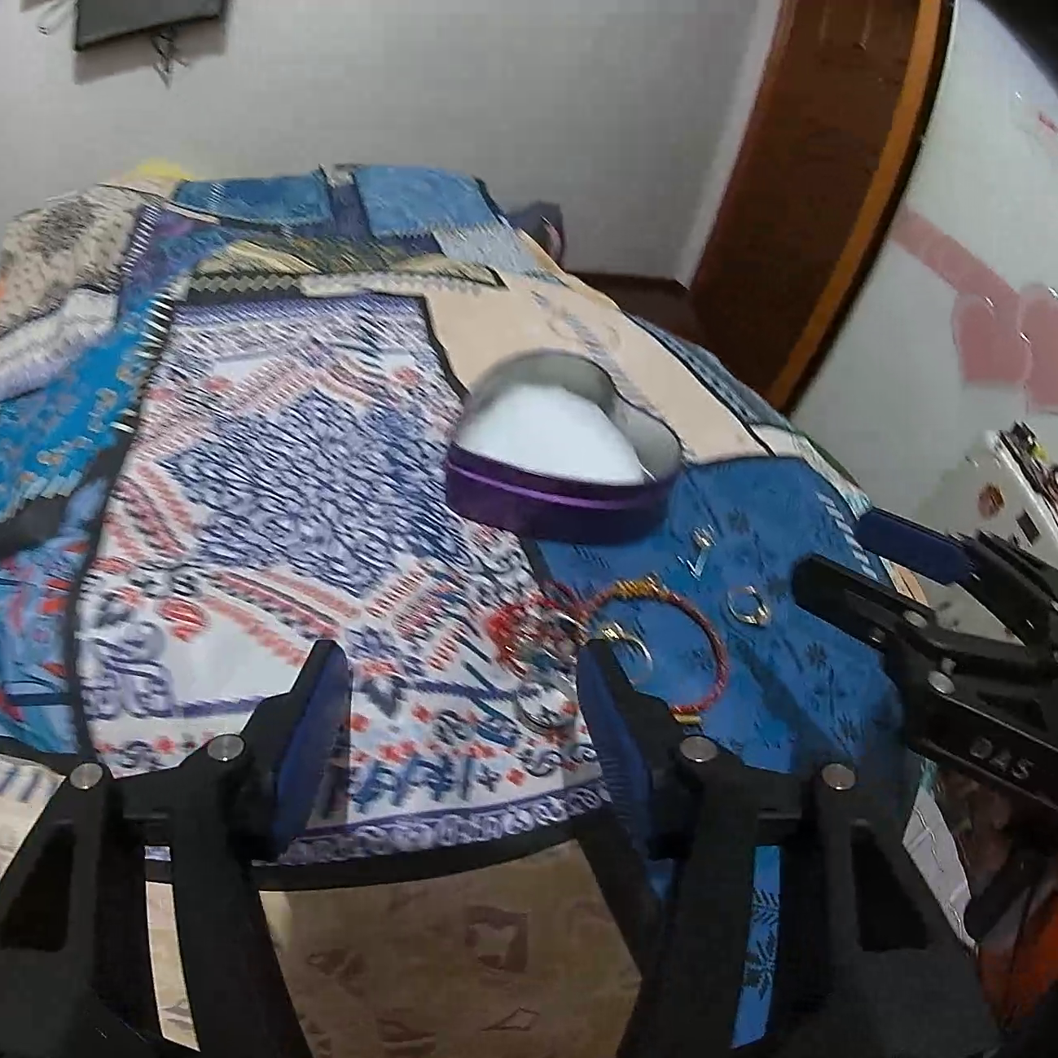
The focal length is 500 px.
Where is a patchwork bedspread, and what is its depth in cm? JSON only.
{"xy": [210, 398], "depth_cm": 22.7}
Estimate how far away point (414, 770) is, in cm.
11.7
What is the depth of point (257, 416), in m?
0.23
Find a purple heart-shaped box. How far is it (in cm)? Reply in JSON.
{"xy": [500, 494], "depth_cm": 19.5}
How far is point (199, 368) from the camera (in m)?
0.24
